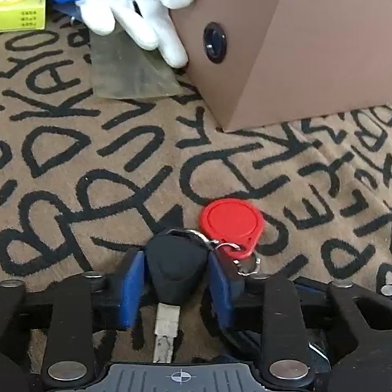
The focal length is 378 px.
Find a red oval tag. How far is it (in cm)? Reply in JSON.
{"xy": [231, 223], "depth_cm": 17.7}
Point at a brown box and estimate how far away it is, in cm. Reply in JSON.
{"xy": [304, 31], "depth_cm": 18.3}
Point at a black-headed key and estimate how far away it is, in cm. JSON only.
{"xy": [176, 275], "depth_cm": 14.2}
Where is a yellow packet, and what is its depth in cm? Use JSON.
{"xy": [5, 8], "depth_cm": 24.5}
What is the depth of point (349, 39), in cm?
20.3
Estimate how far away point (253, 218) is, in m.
0.180
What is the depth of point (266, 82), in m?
0.208
